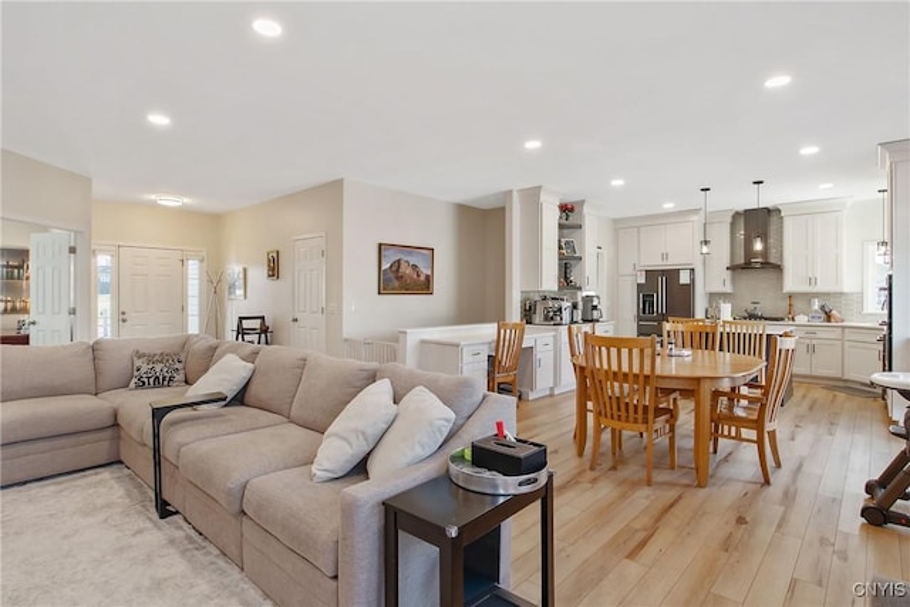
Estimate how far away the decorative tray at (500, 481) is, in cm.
157.9
